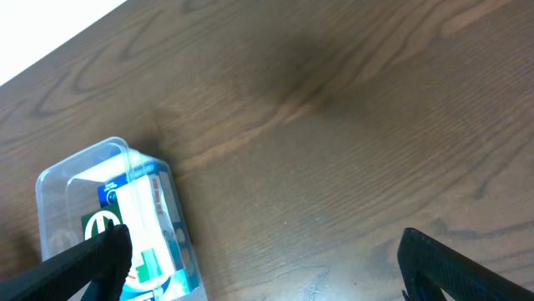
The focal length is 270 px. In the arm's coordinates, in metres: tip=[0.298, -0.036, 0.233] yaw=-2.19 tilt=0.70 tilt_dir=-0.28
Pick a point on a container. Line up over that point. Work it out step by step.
Container: at (110, 183)
Spot straight below the gripper: (320, 222)
Error right in the image ≈ -0.267 m
Error up in the image ≈ 0.047 m
Image right, in the arm's axes = (cos(yaw), sin(yaw)) = (cos(-2.19), sin(-2.19)) = (-0.580, -0.814)
Image up, in the arm's axes = (-sin(yaw), cos(yaw)) = (0.814, -0.580)
Move = error right · image right + error up · image up = -0.267 · (-0.580, -0.814) + 0.047 · (0.814, -0.580) = (0.193, 0.190) m
New position = tip + move = (0.298, -0.036) + (0.193, 0.190) = (0.491, 0.154) m
Length of the move = √(0.193² + 0.190²) = 0.271 m
Lined up already (within 0.02 m)? 0.271 ≥ 0.02, so no
